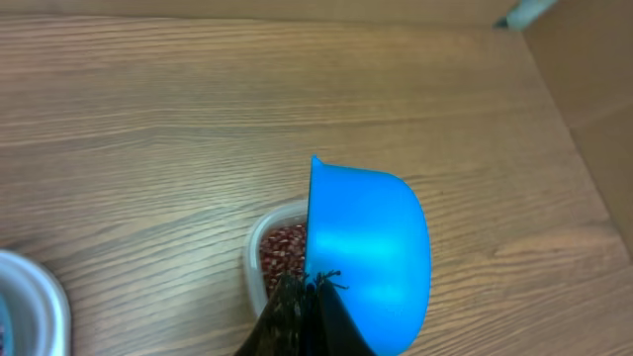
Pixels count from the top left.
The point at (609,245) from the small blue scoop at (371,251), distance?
About 597 mm

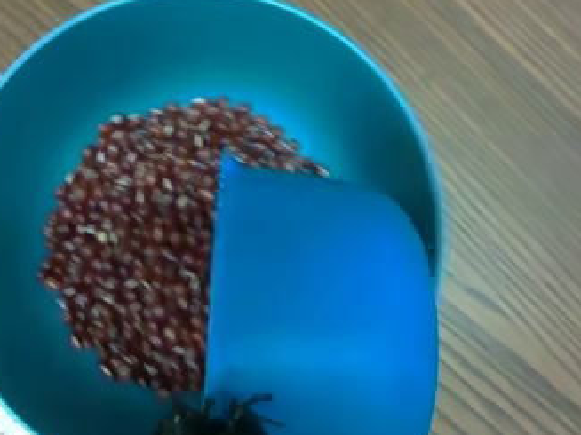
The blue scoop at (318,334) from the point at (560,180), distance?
About 234 mm

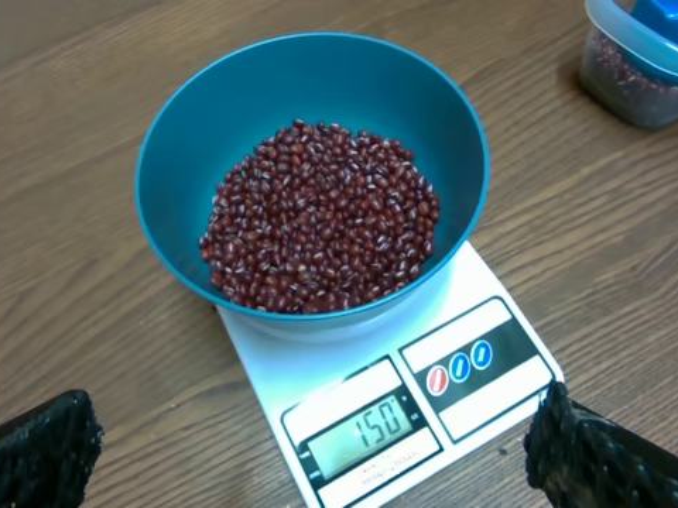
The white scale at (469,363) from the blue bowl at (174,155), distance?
About 196 mm

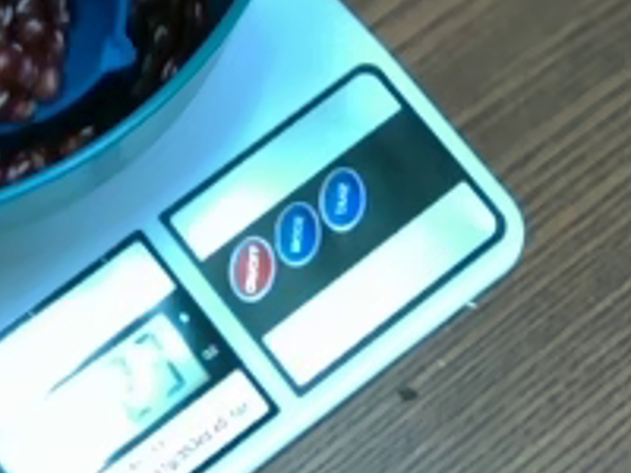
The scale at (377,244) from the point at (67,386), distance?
About 84 mm

